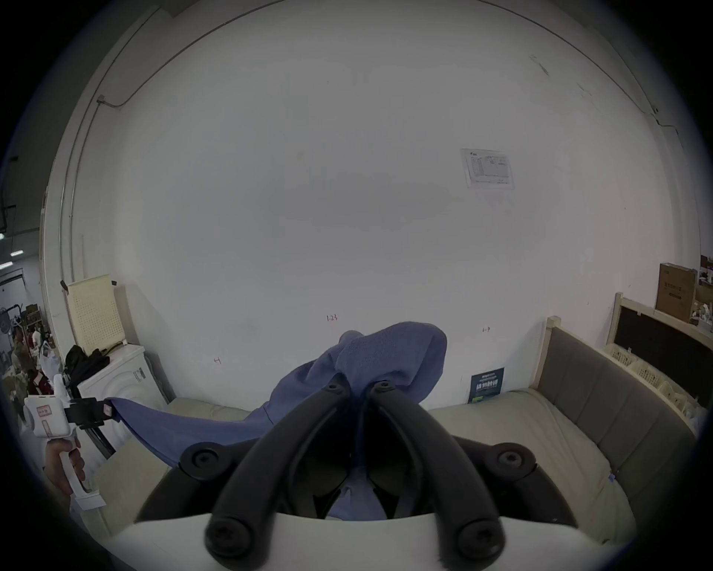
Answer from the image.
From the surface at x=266, y=300 to the surface at x=239, y=395 it is 23 inches.
From the lens, the surface at x=518, y=255 is about 27 inches away.
The real-world distance between the surface at x=422, y=265 and the surface at x=287, y=291 is approximately 20 inches.
The surface at x=519, y=418 has a depth from the camera of 22 inches.
Measured point to point, the surface at x=404, y=400 and the surface at x=518, y=255 are 35 inches apart.
Along the camera's viewing axis, the surface at x=239, y=395 is 35 inches out.
